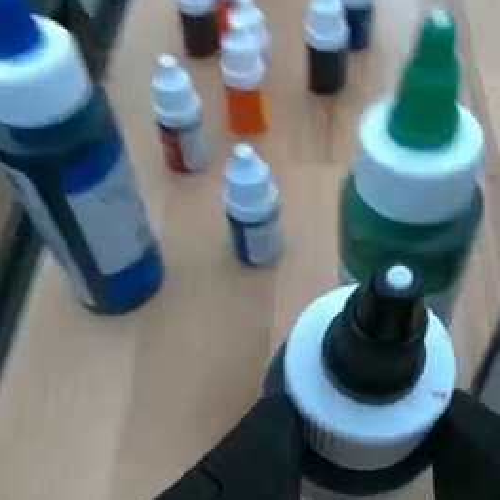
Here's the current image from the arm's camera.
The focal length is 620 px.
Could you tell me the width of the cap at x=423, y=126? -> Just about 1.1 centimeters.
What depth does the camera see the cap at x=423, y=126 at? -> 12.6 centimeters, roughly.
